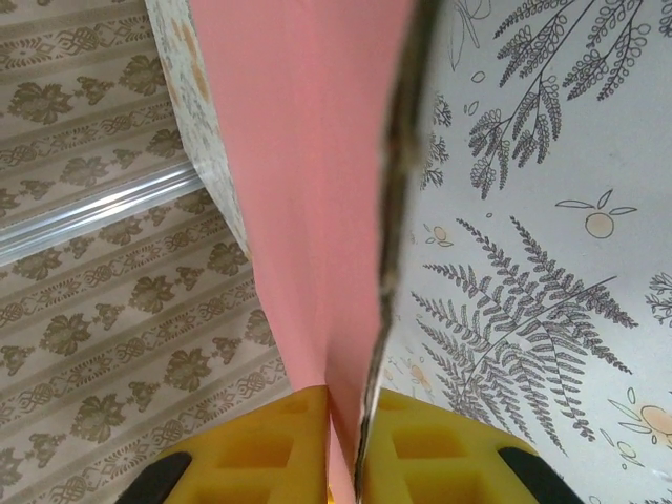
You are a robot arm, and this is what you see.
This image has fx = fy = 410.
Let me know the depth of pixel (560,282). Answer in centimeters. It's 13.8 cm away.
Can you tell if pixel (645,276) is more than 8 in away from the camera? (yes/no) No
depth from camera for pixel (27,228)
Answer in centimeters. 66.1 cm, roughly.
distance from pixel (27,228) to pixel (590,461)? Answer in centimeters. My estimate is 79.6 cm.
